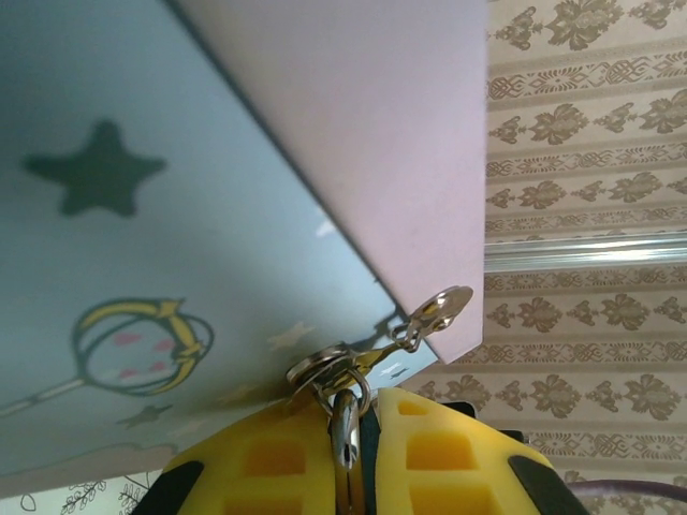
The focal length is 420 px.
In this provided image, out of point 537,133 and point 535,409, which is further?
point 535,409

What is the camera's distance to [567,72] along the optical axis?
50.1cm

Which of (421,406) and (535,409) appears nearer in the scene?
(421,406)

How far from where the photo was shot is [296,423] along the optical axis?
7.6 centimetres

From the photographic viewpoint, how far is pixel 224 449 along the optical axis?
0.221 ft

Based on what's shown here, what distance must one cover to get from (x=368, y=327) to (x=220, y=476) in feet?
0.104

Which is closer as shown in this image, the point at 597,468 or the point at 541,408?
the point at 597,468

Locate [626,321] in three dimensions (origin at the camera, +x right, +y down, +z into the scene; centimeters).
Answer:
(46.7, 10.6, 69.3)

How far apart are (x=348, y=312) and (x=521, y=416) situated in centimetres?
68.6

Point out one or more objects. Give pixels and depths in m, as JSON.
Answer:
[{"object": "hasp", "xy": [322, 370], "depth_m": 0.077}, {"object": "padlock", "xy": [344, 429], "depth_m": 0.067}]

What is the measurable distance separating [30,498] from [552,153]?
0.660 metres

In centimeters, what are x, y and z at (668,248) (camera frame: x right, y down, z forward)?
(56.4, -1.7, 72.6)

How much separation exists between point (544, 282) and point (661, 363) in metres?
0.211

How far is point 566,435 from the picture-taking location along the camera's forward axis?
0.621m

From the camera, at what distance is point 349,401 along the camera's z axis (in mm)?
73

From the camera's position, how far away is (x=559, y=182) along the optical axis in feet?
2.133

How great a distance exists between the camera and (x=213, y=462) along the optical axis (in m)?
0.064

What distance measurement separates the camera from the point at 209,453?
6.6 centimetres
